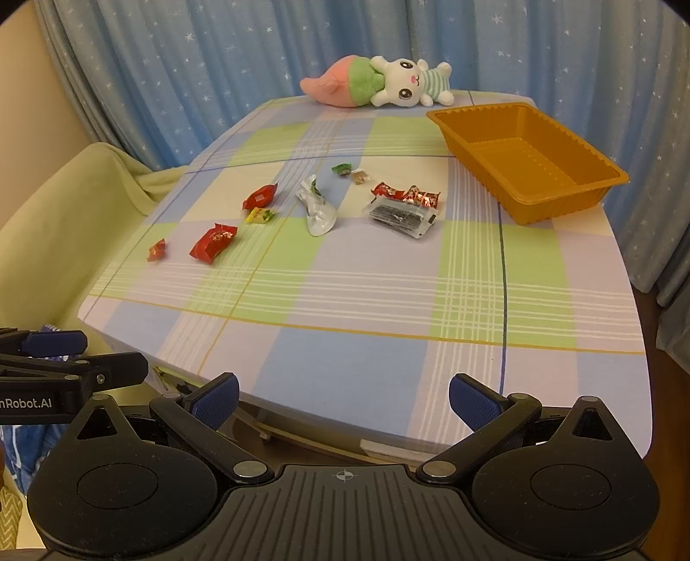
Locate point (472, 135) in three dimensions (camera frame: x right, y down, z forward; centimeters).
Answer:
(22.4, -28.2, 47.6)

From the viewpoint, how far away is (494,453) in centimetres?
6.3

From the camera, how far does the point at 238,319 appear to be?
34.9cm

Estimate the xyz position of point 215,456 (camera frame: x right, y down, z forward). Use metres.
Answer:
(-0.028, 0.034, 0.060)

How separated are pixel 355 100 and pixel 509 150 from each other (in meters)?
0.37

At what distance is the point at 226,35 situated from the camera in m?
0.74

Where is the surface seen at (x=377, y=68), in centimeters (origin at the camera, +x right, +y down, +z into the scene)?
(7.8, -52.3, 59.8)

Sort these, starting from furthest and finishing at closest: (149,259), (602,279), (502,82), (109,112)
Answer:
(109,112) > (502,82) > (149,259) > (602,279)

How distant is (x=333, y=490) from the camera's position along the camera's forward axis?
52 millimetres

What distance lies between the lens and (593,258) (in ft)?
0.99

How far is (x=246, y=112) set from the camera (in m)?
1.00

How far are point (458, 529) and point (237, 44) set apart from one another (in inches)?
46.53

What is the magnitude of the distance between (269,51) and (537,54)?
0.80 metres

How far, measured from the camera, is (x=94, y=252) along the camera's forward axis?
1087mm

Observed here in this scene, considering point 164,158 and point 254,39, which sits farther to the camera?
point 164,158

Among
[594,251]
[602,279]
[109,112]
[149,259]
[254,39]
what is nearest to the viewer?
[602,279]

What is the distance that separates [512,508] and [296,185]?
1.701 feet

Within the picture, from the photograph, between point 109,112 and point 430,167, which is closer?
point 430,167

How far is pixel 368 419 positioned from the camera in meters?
0.26

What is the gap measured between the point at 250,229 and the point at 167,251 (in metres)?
0.15

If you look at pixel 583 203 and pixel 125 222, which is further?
pixel 125 222

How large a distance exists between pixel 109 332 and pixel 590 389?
0.59 m

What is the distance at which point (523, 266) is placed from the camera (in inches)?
12.51
